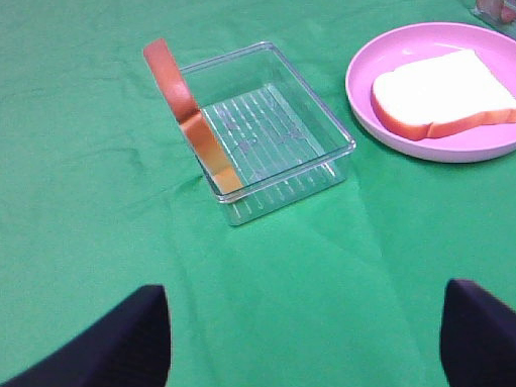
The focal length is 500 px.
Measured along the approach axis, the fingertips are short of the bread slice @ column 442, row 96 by 40.1 cm.
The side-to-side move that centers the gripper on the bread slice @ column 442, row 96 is 14.7 cm to the right.
